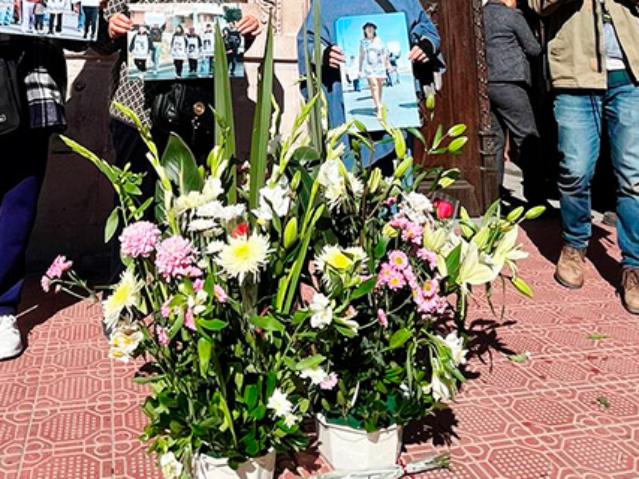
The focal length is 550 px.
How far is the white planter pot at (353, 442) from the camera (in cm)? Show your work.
Edge pixels: (318, 440), (400, 451)
True span ≈ 25.0 cm
Span in the image = √((400 - 318)² + (451 - 440)²) = 83 px
Distance from the camera = focal length × true span / span in the image = 550 × 25.0 / 83 = 165.7 cm
